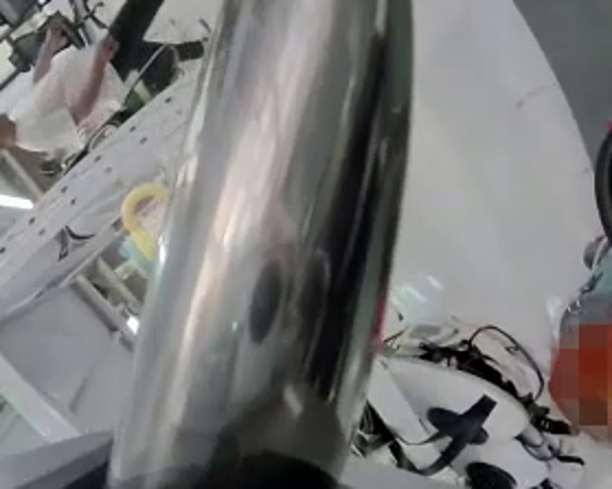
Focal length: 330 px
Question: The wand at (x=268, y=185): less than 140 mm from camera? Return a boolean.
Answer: True

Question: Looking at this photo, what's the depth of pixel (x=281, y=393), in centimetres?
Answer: ~6.6 cm.

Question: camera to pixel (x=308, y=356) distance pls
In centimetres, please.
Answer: ~6.8 cm.

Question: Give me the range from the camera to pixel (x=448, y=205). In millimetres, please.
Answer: ~694 mm.

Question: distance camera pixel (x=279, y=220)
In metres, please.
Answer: ~0.065 m.

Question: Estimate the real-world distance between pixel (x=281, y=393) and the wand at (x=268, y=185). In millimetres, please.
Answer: ~42 mm.

